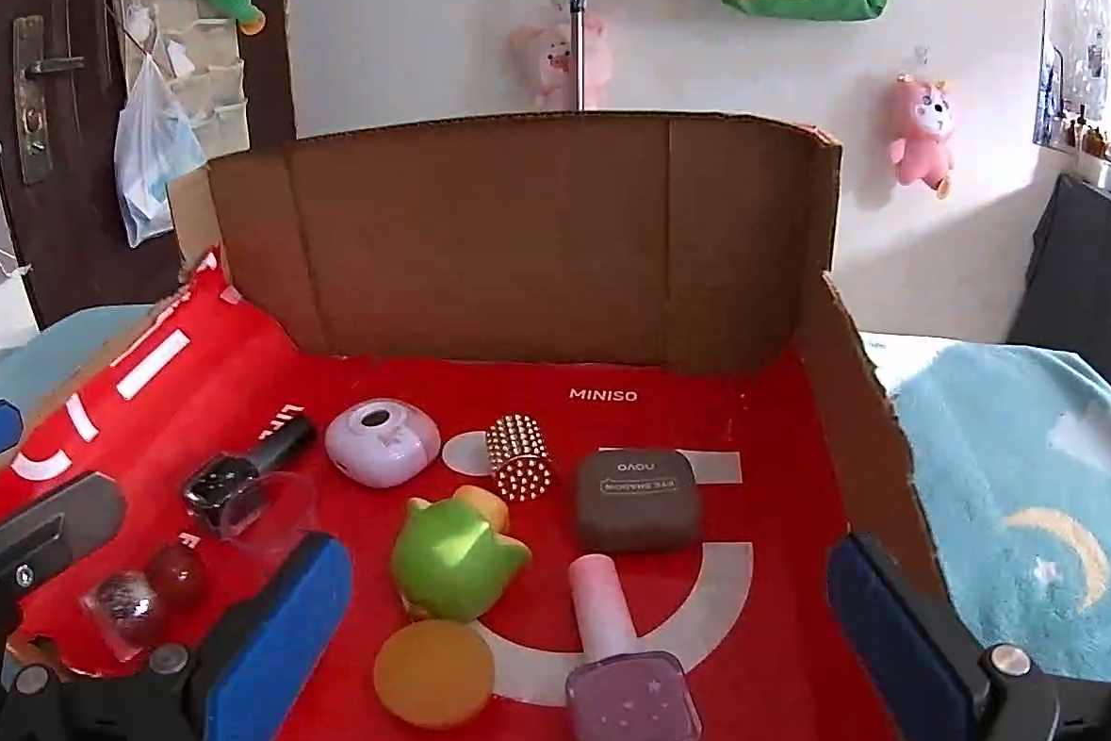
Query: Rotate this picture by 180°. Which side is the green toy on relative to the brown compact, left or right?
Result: Right
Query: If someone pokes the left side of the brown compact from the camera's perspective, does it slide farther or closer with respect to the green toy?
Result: Farther
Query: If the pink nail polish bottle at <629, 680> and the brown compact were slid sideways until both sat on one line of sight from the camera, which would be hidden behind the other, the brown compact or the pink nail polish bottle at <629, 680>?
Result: The brown compact
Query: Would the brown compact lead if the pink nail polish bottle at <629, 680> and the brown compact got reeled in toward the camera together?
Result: No
